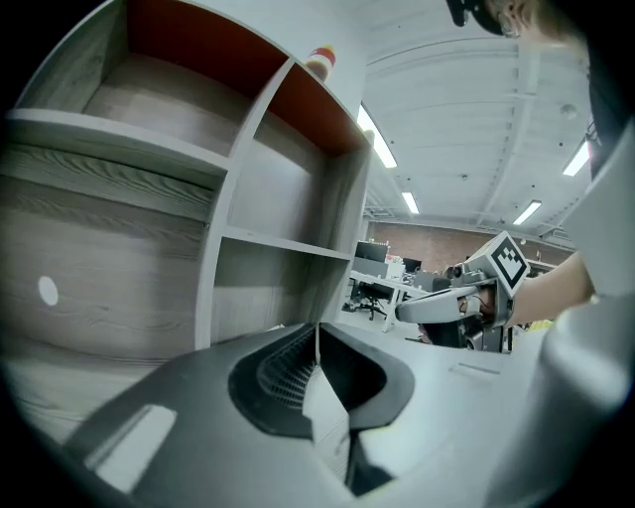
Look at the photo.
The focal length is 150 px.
What's the depth to point [191, 272]? Measure in inches.

8.4in

What's the depth to point [282, 167]? Measure in inches.

11.8in

What's the depth to point [342, 173]? Measure in inches.

14.0in

What's the depth to point [320, 226]? Measure in inches.

15.1in

What's the depth to point [307, 312]? Measure in inches.

14.8in

What's the depth to point [206, 182]? Measure in inches.

6.8in

